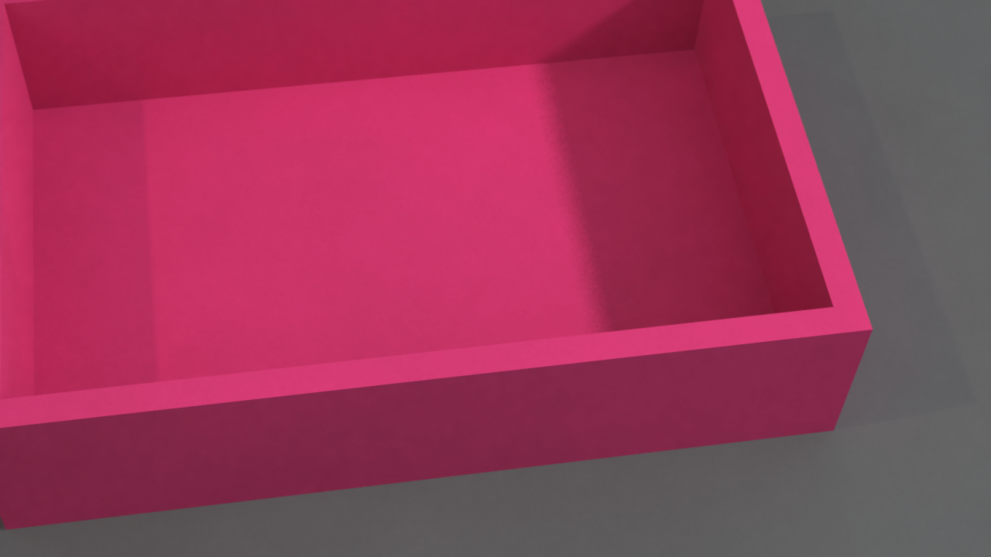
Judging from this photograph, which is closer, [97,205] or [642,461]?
[642,461]

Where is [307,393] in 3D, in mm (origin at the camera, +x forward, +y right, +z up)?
(290, -31, -19)

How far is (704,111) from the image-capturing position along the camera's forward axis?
14.64 inches

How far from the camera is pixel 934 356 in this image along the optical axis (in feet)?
1.118

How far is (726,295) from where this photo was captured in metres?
0.344

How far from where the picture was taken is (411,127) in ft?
1.202

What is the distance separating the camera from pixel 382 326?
13.24 inches

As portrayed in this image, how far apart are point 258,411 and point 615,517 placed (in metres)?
0.070

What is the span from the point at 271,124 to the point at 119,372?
2.65 inches

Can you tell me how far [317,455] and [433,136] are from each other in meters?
0.086

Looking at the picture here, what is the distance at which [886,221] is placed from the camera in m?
0.360

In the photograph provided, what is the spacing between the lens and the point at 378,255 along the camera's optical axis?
1.136 feet

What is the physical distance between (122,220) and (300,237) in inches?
1.42

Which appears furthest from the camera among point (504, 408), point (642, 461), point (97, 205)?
point (97, 205)

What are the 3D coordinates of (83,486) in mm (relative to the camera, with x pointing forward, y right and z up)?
(303, -72, -36)

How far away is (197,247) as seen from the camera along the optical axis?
34.6 cm

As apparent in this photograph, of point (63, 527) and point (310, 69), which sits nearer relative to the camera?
point (63, 527)

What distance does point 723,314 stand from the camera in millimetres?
341

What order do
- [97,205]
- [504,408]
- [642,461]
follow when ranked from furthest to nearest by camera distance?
[97,205], [642,461], [504,408]

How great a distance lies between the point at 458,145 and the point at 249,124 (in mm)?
44

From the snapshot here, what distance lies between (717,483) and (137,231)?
0.412 ft

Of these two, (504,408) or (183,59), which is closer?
(504,408)

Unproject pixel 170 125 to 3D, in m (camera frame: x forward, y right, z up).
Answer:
(0.364, -0.068, 0.032)
